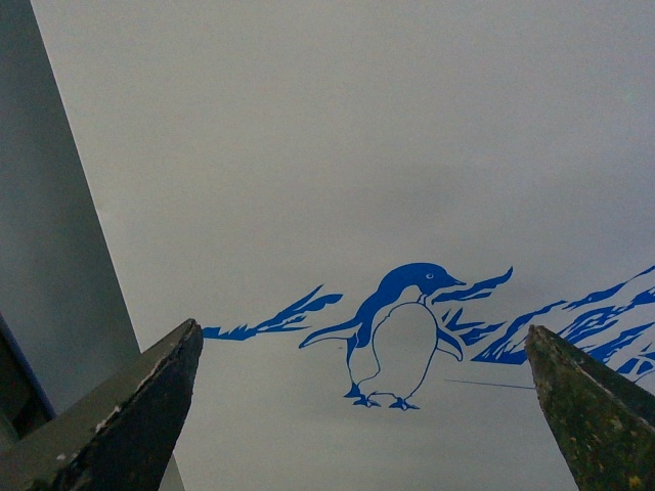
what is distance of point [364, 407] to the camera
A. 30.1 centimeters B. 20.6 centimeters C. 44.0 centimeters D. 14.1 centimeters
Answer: A
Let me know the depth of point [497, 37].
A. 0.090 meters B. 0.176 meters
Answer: B
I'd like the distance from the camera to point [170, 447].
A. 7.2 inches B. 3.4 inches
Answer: B
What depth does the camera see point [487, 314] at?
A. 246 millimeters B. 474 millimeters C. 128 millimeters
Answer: A
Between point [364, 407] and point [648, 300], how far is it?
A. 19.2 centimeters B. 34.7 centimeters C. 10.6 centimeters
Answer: A
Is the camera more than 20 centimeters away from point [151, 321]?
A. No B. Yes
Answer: B
